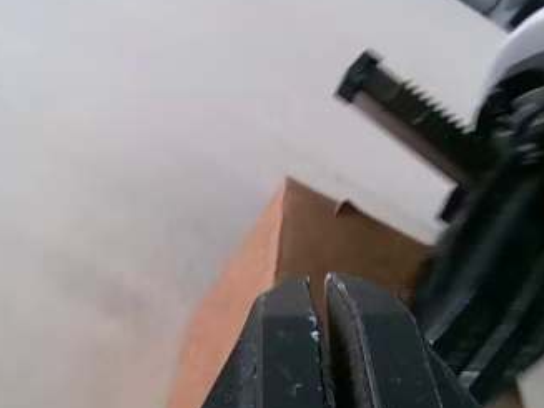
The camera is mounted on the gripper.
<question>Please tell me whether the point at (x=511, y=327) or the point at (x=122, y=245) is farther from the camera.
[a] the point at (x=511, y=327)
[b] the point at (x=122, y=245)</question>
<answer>b</answer>
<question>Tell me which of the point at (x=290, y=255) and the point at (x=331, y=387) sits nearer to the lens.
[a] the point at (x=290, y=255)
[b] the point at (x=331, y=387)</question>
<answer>b</answer>
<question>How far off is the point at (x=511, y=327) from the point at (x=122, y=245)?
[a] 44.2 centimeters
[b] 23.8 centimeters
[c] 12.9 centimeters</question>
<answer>c</answer>
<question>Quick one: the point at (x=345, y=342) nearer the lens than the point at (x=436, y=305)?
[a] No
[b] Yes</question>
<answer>b</answer>
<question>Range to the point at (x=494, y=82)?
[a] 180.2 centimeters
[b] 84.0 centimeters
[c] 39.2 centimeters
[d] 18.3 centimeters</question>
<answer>d</answer>
